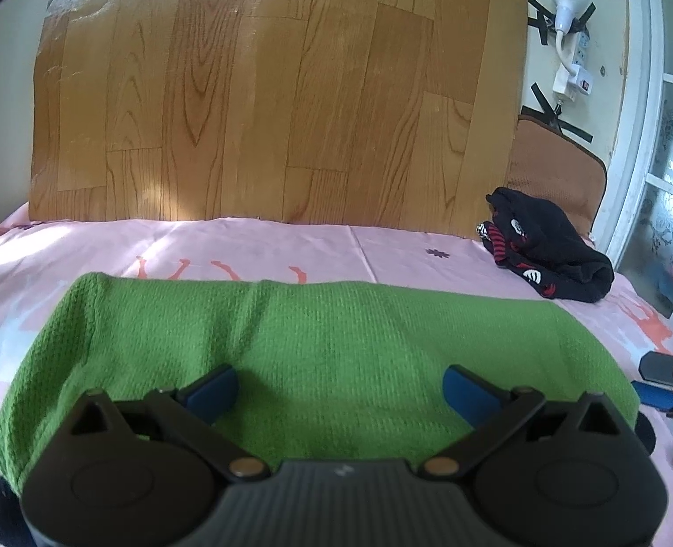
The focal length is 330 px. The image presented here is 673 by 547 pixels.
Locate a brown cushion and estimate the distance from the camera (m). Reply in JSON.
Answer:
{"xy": [557, 169], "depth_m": 0.482}

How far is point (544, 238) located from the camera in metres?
0.350

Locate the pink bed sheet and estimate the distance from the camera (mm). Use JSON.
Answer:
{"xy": [256, 245], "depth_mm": 349}

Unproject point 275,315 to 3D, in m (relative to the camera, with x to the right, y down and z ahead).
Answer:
(-0.030, 0.021, 0.160)

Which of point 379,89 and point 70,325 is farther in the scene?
point 379,89

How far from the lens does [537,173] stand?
18.78 inches

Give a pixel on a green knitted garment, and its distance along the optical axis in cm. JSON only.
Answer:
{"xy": [318, 342], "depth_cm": 15.1}

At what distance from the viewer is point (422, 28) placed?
0.350m

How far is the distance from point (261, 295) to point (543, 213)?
41.0 centimetres

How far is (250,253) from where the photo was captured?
32.8cm

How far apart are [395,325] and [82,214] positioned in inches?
18.06

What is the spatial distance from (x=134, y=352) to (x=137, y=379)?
0.019 metres

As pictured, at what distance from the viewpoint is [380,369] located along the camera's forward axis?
0.141 m

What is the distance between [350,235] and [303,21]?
29.5 centimetres

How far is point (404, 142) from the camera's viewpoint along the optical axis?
43.0 centimetres

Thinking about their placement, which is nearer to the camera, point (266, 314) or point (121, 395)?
point (121, 395)

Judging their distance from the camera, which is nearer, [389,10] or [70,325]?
[70,325]

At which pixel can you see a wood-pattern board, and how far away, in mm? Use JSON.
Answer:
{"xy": [270, 103], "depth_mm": 376}

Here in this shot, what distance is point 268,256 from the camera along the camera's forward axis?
32.5 centimetres

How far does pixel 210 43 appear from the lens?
0.318m

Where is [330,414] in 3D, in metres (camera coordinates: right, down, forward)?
(-0.002, 0.056, 0.123)
